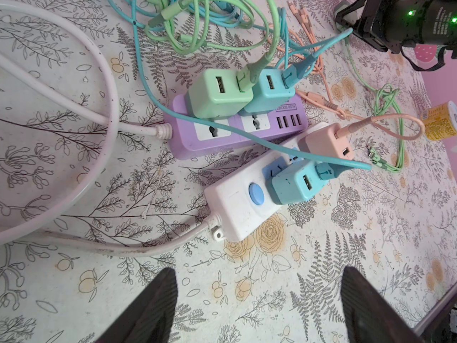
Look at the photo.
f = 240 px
- Were the purple power strip near column 195, row 137 dragged directly away from the gripper, would it drift left or right in this view?
a. left b. right
- a
- A caption banner slides in from one edge of the photo. From which edge, bottom or top, must it come to cover the green charger near column 217, row 96 before the blue charger near column 295, row 181?
a. bottom b. top
- b
- If this image were rotated 180 degrees, which side of the pink charger near column 326, row 142 would the gripper be on, right or left?
a. right b. left
- a
